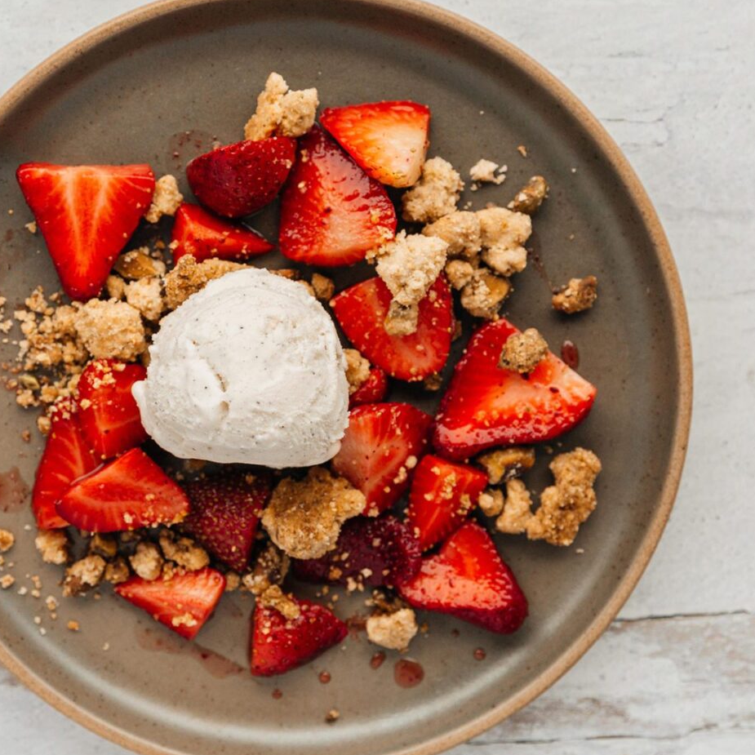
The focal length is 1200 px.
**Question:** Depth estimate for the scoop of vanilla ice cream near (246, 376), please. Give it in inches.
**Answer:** Its depth is about 12.5 in.

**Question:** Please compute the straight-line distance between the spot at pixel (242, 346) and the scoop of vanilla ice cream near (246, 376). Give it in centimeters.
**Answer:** I get 0.8 cm.

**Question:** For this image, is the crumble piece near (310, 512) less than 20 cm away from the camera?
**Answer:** No.

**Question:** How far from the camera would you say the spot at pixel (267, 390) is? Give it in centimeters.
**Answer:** Looks like 31.7 cm.

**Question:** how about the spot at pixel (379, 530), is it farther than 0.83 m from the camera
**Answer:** No.

